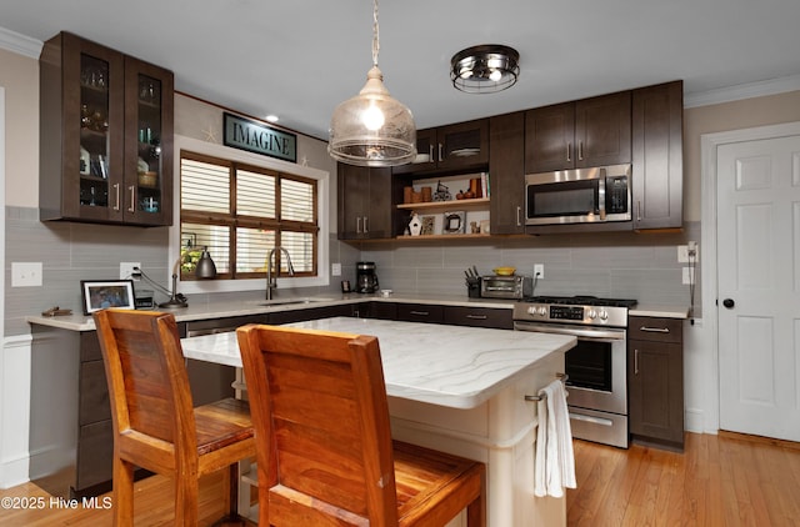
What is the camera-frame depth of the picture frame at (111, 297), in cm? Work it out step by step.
Edges: (81, 298), (134, 293)
Physical size parallel to the image plane ≈ 32.4 cm
Size in the image = √((134 - 81)² + (298 - 293)²) = 53 px
Focal length ≈ 470 px
Distance from the camera = focal length × physical size / size in the image = 470 × 32.4 / 53 = 287.3 cm
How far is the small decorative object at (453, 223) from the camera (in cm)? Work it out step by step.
Edges: (443, 222), (465, 222)
Physical size parallel to the image plane ≈ 21.5 cm
Size in the image = 465 - 443 = 22 px
Distance from the camera = focal length × physical size / size in the image = 470 × 21.5 / 22 = 459.3 cm
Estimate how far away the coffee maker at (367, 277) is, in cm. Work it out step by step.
Edges: (367, 261), (367, 293)
Physical size parallel to the image plane ≈ 34.0 cm
Size in the image = 293 - 261 = 32 px
Distance from the camera = focal length × physical size / size in the image = 470 × 34.0 / 32 = 499.4 cm
